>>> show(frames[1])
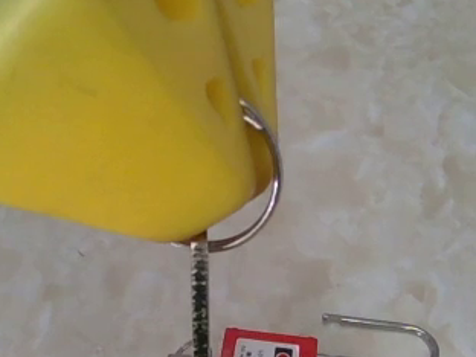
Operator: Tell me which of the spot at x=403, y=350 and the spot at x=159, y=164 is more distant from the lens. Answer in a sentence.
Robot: The spot at x=403, y=350, it's more distant.
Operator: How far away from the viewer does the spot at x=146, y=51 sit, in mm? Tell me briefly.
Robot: 54 mm or so.
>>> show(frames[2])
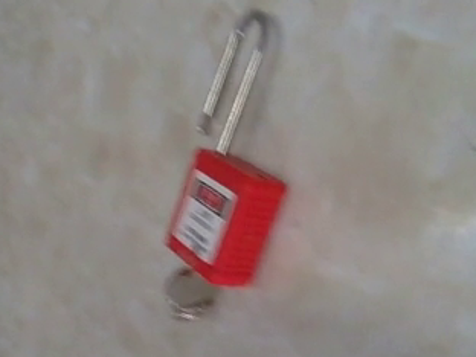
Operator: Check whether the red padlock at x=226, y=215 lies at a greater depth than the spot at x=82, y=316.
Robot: no
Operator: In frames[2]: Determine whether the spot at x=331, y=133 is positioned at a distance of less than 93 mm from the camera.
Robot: no
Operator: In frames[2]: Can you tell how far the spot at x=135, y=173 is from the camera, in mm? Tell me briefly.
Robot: About 322 mm from the camera.
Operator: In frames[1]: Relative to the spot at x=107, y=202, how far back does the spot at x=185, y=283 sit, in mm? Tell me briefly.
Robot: Roughly 266 mm.
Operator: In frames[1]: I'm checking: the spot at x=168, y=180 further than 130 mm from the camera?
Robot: no
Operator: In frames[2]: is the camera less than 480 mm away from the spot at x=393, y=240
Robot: yes
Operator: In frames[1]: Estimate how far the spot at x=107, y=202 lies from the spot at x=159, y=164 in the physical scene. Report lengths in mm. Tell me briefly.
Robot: Somewhere around 8 mm.
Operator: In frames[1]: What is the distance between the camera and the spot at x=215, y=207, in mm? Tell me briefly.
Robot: Depth: 72 mm.
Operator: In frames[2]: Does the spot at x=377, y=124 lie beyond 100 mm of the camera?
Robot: yes
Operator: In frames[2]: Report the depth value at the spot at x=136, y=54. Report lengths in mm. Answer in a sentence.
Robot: The camera is 333 mm from the spot at x=136, y=54.
